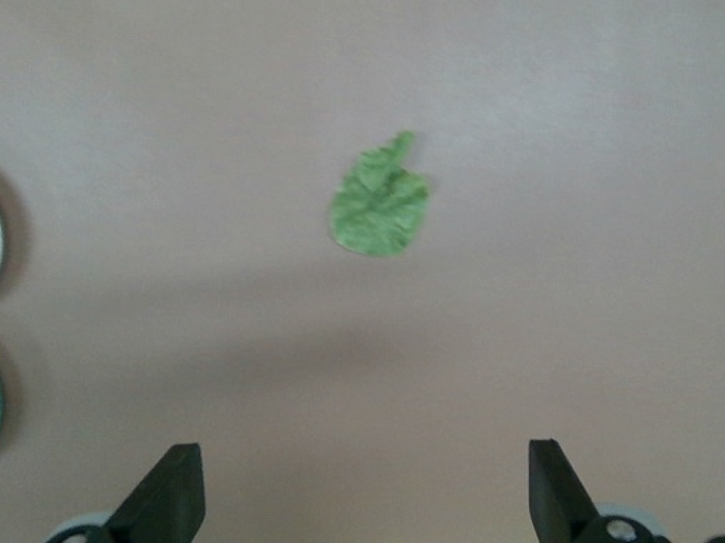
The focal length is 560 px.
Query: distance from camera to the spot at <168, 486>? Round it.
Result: 0.13 m
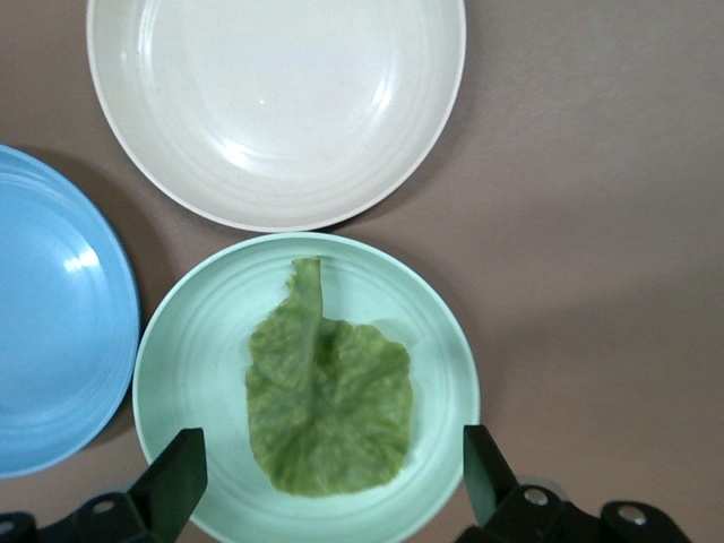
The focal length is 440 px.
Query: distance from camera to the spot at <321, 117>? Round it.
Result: 0.25 m
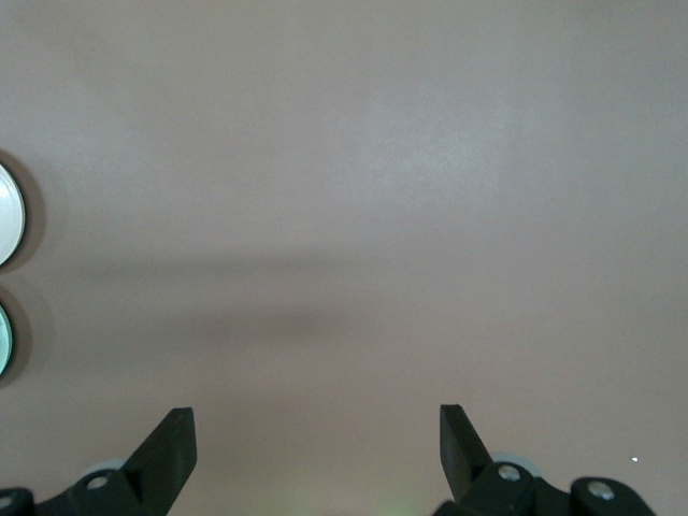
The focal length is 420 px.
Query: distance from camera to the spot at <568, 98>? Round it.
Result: 0.58 m
